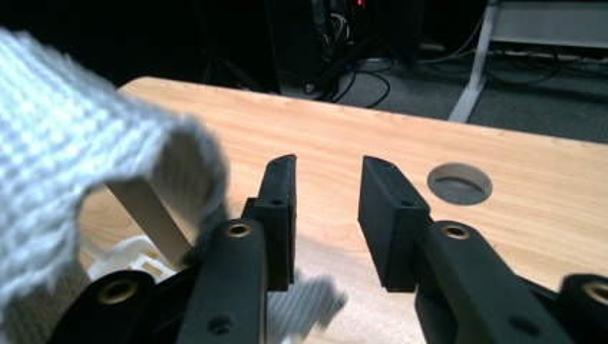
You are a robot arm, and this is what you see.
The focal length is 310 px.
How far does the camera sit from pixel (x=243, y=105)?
421mm

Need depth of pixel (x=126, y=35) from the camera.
1157mm

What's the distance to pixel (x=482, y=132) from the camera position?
301mm

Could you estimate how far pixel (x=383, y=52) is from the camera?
1825mm

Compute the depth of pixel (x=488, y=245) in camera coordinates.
65mm

